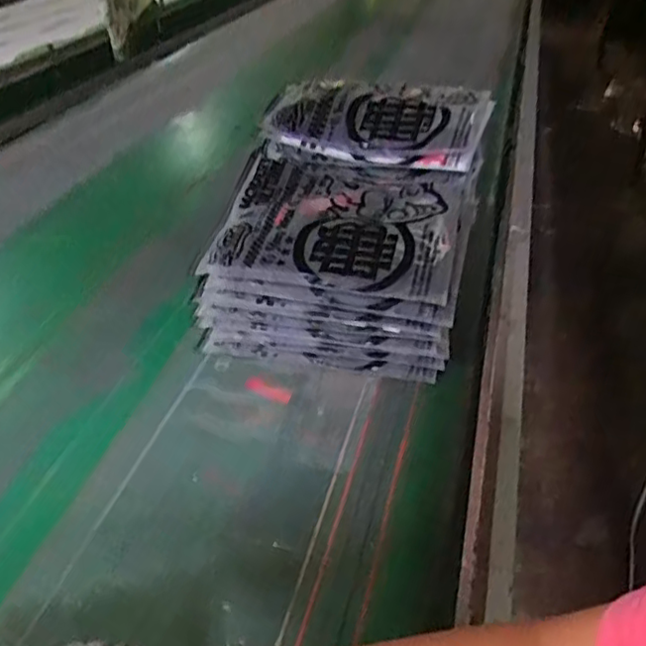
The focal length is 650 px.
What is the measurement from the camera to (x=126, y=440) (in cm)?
75.1

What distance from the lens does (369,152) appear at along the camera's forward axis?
2.993ft

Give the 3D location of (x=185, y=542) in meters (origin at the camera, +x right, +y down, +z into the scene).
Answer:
(-0.131, 0.210, 0.617)

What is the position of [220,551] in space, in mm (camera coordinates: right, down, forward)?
(-97, 215, 607)

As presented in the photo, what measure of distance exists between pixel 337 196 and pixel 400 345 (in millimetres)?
229

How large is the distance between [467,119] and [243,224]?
1.120 ft

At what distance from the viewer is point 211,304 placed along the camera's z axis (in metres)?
0.818

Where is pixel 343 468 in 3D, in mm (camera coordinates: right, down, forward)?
(22, 155, 691)

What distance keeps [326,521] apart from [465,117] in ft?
1.896

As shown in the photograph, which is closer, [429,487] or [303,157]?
[429,487]

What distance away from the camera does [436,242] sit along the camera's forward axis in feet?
2.577

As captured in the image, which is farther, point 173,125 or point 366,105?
point 173,125

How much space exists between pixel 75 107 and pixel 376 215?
1472mm

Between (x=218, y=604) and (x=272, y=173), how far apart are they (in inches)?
22.75

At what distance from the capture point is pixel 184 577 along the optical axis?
1.932 feet

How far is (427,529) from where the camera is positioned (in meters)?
0.707

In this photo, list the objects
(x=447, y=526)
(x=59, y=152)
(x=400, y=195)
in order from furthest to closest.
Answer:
(x=59, y=152) > (x=400, y=195) > (x=447, y=526)

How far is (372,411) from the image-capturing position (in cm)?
77.5

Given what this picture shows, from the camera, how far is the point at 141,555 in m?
0.608

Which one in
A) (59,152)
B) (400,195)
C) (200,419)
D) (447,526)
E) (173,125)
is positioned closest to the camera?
(447,526)

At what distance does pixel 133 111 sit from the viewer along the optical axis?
6.132 feet

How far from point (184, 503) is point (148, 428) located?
0.506ft

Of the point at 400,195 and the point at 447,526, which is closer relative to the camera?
the point at 447,526
